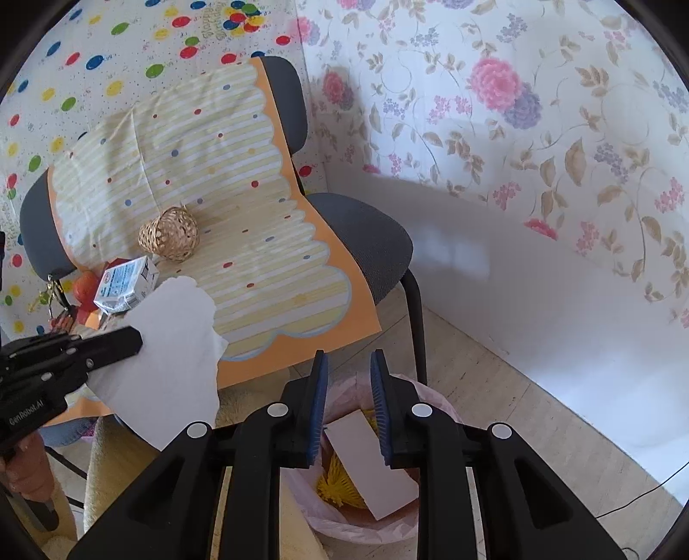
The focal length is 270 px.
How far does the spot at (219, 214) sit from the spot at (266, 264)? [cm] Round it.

Somewhere around 26 cm.

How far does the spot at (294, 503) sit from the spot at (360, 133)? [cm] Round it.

Somewhere around 83 cm.

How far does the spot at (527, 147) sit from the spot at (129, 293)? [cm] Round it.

Somewhere around 67 cm.

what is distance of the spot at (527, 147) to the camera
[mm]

Approximately 341 mm.

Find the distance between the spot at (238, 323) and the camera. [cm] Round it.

It's about 26 cm away.

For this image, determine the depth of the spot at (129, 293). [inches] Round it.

11 in, roughly.

